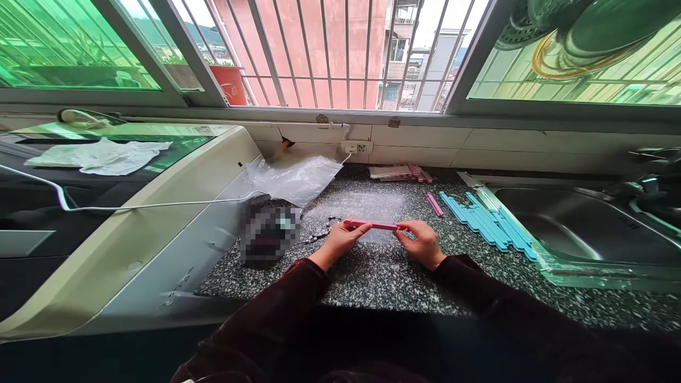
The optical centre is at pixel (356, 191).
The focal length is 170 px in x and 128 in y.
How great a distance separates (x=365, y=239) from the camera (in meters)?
0.400

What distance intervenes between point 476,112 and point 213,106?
0.900 metres

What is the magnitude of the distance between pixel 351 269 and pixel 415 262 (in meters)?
0.137

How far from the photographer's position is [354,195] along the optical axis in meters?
0.535

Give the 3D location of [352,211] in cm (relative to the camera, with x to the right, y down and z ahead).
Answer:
(-1.0, 7.6, 47.4)

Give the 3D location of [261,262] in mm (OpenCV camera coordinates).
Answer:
(-200, 199, 353)

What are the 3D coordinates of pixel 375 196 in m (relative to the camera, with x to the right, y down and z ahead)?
(0.060, 0.021, 0.531)

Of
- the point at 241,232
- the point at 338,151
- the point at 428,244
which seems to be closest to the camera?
the point at 428,244

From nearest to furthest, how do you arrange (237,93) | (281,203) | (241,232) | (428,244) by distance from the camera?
1. (428,244)
2. (241,232)
3. (281,203)
4. (237,93)

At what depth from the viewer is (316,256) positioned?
0.305 metres

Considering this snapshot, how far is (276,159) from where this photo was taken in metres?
0.638

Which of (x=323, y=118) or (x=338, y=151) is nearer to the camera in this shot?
(x=323, y=118)

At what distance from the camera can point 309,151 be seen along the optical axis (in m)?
0.656

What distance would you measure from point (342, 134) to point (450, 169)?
0.465 meters

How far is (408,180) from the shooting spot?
605 mm

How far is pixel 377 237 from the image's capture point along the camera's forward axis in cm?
40.6

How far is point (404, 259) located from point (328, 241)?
0.175 m

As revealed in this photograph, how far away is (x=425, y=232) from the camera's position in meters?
0.324

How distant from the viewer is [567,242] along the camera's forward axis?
664 mm

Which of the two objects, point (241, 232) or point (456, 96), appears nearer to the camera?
point (241, 232)

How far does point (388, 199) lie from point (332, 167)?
0.224 meters

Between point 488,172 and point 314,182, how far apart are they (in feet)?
2.250

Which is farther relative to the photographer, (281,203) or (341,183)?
(341,183)
